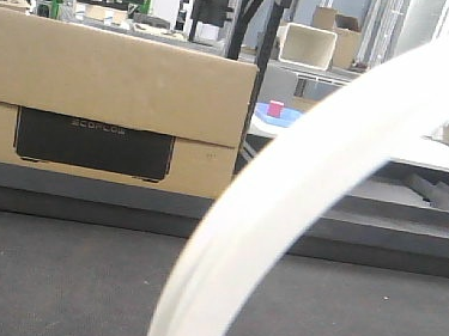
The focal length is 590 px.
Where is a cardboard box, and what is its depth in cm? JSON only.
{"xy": [82, 101], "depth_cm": 87.8}
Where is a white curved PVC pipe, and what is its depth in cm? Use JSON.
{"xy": [393, 104], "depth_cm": 8.0}
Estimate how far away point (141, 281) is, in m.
0.807
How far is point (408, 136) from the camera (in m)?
0.081
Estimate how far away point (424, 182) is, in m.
1.939
